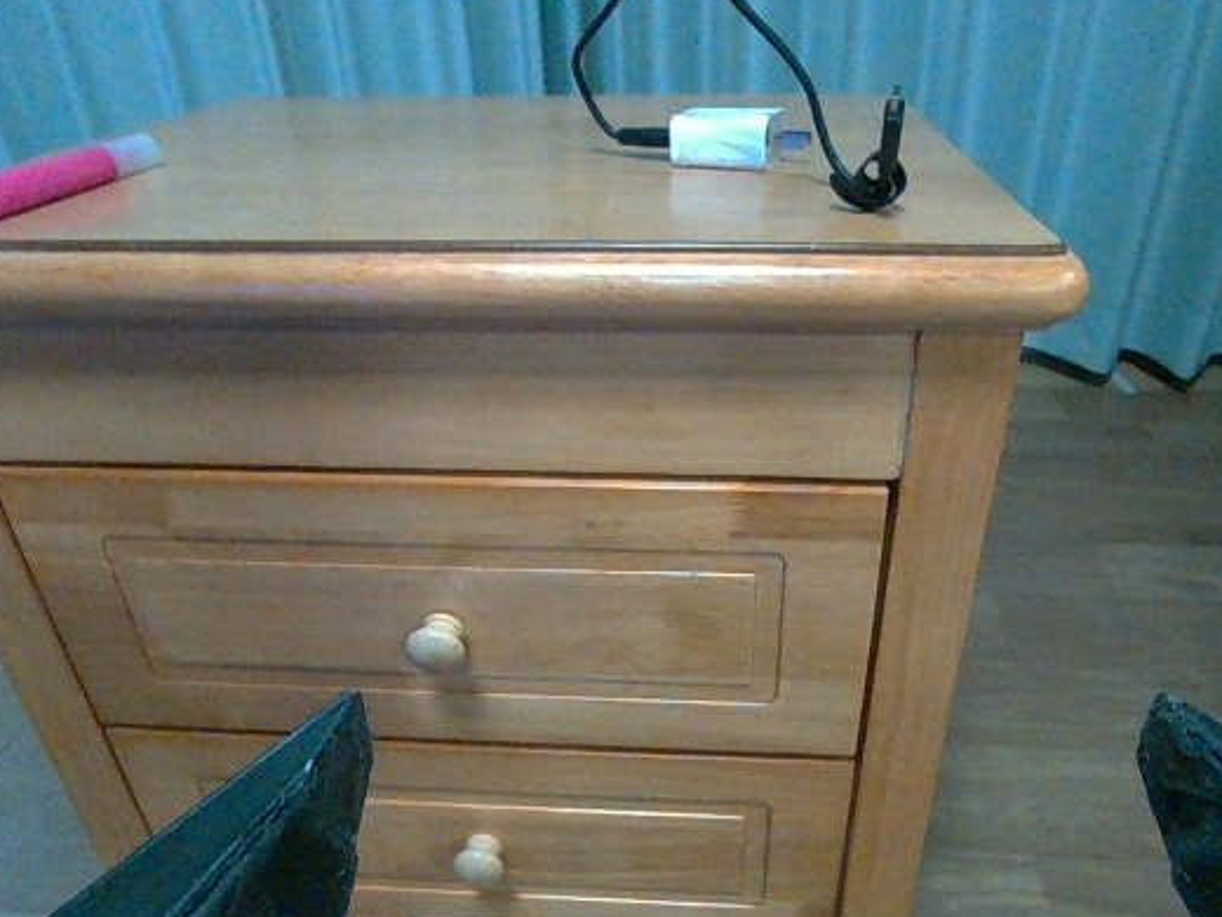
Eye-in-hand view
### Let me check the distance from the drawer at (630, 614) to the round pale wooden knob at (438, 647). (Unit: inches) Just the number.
3.3

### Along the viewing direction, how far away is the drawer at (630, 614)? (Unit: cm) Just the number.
39.9

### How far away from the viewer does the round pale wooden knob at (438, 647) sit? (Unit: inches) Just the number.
15.7

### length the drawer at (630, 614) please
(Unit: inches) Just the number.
14.4

